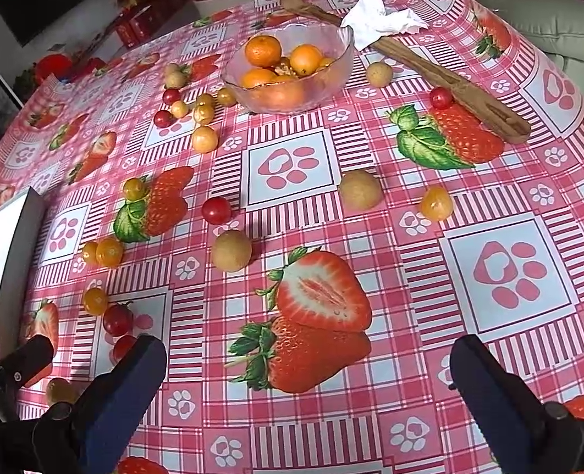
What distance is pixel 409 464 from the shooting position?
13.0 centimetres

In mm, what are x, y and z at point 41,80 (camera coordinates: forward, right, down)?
(1564, -1630, -1013)

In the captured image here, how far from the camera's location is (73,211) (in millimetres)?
321

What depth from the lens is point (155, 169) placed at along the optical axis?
310 mm

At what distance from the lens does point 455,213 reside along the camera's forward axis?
0.198 m

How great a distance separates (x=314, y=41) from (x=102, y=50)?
9.531 feet

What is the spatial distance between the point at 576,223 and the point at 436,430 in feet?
0.522

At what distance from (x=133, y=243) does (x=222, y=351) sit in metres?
0.132

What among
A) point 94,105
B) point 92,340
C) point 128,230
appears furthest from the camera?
point 94,105

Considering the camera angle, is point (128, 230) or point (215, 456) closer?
point (215, 456)

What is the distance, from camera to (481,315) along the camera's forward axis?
6.29 inches

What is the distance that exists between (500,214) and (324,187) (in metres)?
0.123

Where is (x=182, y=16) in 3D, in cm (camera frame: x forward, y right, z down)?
(267.2, -108.6, -214.9)

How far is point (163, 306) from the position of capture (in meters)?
0.220

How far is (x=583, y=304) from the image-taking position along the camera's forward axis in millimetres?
139

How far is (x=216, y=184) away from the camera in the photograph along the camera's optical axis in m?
0.269

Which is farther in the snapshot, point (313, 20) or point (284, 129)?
point (313, 20)

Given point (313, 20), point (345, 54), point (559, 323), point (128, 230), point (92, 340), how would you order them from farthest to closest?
point (313, 20) > point (128, 230) > point (345, 54) > point (92, 340) > point (559, 323)

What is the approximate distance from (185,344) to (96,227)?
17.3cm

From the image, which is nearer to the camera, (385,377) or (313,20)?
(385,377)

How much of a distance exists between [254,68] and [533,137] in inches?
10.41

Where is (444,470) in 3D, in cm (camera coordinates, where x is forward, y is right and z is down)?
(12.2, 7.3, 11.3)

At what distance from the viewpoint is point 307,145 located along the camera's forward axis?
266mm
